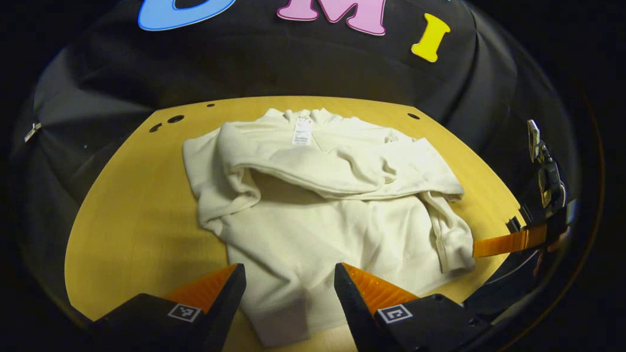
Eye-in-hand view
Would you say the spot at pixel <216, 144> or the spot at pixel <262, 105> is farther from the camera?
spot at pixel <262, 105>

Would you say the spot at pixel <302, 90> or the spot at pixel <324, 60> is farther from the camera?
spot at pixel <302, 90>

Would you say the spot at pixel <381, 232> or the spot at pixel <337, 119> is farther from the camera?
spot at pixel <337, 119>

